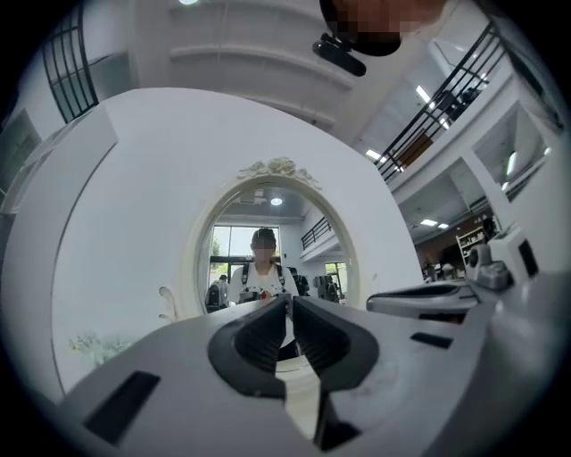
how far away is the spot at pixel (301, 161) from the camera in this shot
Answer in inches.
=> approx. 21.9 inches
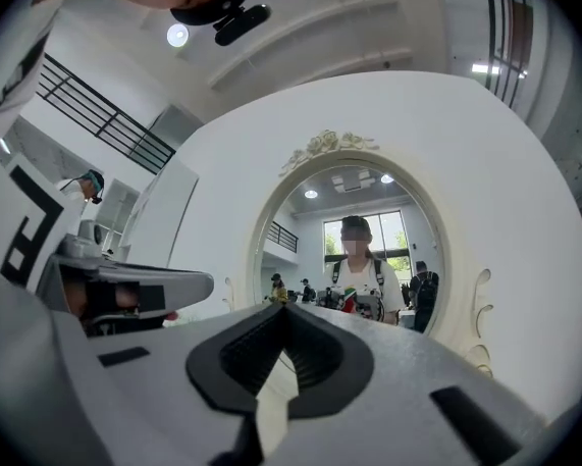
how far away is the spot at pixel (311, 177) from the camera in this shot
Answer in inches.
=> approx. 18.3 inches
